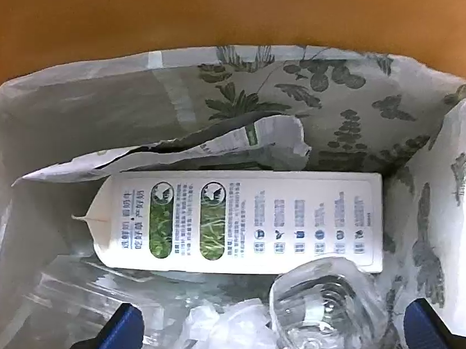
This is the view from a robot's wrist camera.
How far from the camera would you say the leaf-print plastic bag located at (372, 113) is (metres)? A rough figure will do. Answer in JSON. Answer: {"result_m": 0.17}
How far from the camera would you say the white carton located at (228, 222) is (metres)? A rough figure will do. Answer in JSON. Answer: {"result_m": 0.22}
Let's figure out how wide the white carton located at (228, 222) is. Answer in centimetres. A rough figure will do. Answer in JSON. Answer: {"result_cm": 6}
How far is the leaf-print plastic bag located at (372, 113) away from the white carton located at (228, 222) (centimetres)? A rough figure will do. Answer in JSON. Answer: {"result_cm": 11}
